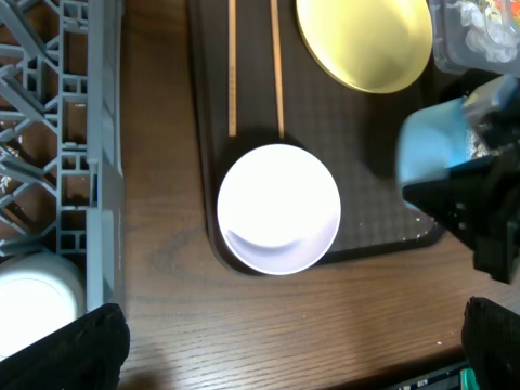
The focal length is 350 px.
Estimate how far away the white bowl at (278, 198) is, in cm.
33.1
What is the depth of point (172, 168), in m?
0.340
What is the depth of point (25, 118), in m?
0.290
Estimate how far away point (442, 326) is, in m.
0.438
